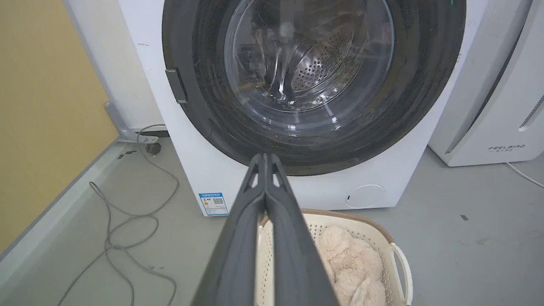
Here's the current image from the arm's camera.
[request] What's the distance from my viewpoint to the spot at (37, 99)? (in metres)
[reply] 0.650
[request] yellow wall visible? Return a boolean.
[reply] True
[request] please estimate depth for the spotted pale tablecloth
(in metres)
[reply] Can't see any spotted pale tablecloth.
